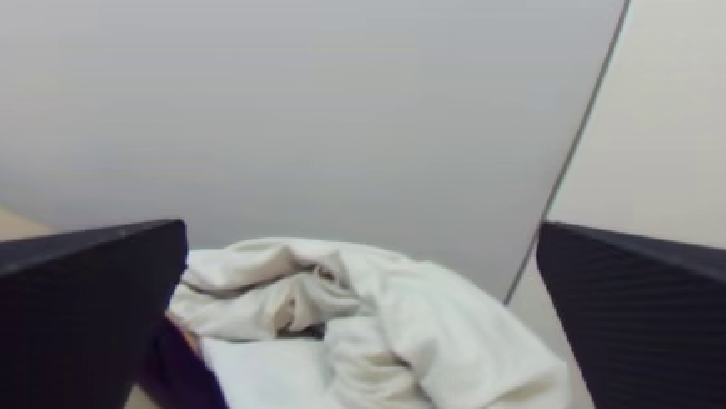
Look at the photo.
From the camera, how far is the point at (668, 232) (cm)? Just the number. 93.6
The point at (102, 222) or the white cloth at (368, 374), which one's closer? white cloth at (368, 374)
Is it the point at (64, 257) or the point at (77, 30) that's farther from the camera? point at (77, 30)
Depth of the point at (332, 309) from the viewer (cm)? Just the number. 32.4
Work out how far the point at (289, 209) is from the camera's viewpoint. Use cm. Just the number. 66.4
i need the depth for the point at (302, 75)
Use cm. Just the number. 61.9
